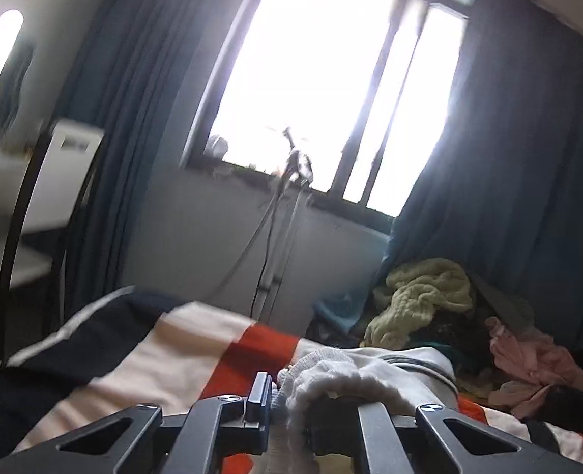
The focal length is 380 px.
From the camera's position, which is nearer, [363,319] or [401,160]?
[363,319]

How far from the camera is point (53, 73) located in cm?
152.9

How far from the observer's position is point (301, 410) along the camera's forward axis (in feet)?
0.337

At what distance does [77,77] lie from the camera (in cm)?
164.0

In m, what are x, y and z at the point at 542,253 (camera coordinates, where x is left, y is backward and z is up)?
(-1.293, -1.679, -0.038)

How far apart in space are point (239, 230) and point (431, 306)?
3.008 feet

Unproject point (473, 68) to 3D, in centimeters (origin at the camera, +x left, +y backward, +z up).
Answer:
(-88.5, -161.3, 86.3)

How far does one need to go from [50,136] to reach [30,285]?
1.820ft

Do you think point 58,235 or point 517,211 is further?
point 517,211

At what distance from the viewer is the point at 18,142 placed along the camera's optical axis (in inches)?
55.01

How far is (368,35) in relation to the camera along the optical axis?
184.3 centimetres

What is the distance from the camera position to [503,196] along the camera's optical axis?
1657mm

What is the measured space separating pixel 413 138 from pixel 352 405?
1932mm

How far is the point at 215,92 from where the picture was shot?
185.3 cm

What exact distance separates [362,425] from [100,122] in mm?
1951

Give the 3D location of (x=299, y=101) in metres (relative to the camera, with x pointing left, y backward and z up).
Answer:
(-0.041, -1.896, 0.702)

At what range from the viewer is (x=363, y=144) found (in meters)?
1.879

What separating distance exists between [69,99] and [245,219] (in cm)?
114.0

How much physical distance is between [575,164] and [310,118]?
1.458m

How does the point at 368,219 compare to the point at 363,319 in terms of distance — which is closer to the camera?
the point at 363,319

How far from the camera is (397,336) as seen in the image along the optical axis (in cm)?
133.4
